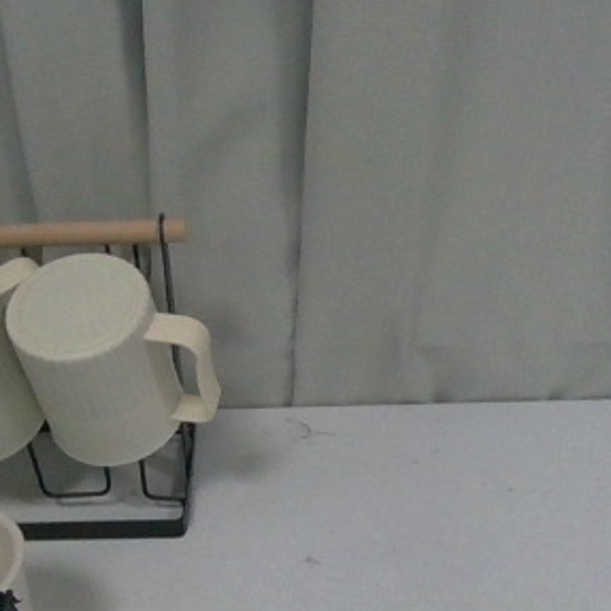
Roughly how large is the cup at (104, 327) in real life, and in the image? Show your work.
Physical size ~ 11.6 cm
Edges: (72, 257), (159, 446)
Size in pixels = sqrt((159 - 72)**2 + (446 - 257)**2) = 208 px
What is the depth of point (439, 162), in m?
0.52
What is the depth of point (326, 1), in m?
0.46
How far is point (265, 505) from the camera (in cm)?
54.2
